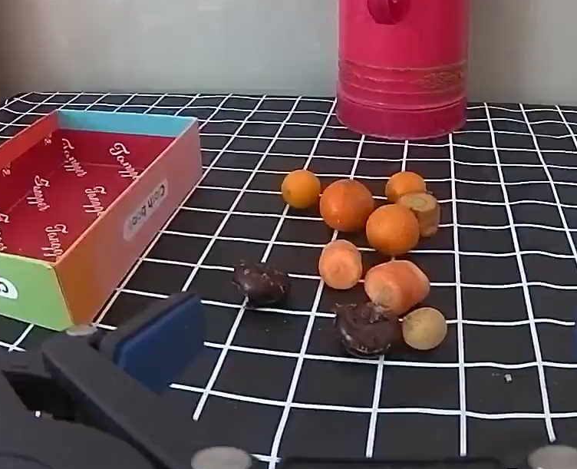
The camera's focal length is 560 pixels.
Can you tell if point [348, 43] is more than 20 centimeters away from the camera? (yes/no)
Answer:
Yes.
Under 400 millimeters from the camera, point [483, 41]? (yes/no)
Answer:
No.
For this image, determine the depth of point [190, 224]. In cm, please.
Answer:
~45.8 centimeters.
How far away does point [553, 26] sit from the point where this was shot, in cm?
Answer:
~60.7 centimeters.
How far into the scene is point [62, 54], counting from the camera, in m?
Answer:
~0.774 meters.
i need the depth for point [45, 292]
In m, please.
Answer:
~0.327 meters.
